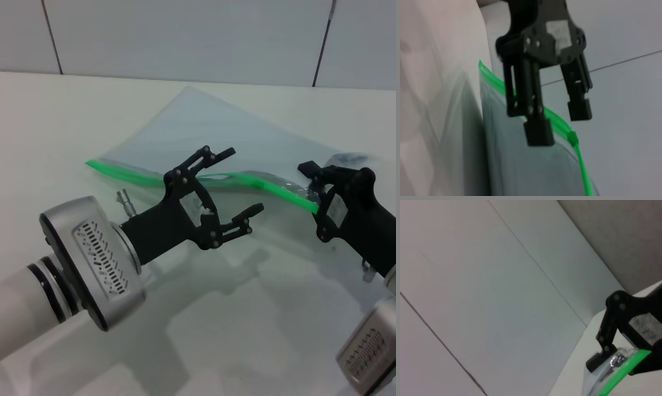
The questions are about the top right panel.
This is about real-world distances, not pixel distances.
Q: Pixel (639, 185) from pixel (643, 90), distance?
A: About 20 centimeters.
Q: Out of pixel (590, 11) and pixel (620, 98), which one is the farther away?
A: Pixel (590, 11) is the farther one.
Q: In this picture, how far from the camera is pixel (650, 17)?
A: 62 centimeters or so.
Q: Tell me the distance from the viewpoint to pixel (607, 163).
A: Maybe 47 centimeters.
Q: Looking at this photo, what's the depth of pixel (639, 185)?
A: I'd say 45 centimeters.
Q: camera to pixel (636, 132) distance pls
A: The depth is 49 centimeters.
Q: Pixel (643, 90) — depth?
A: Estimated at 53 centimeters.
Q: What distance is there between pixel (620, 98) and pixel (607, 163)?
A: About 14 centimeters apart.
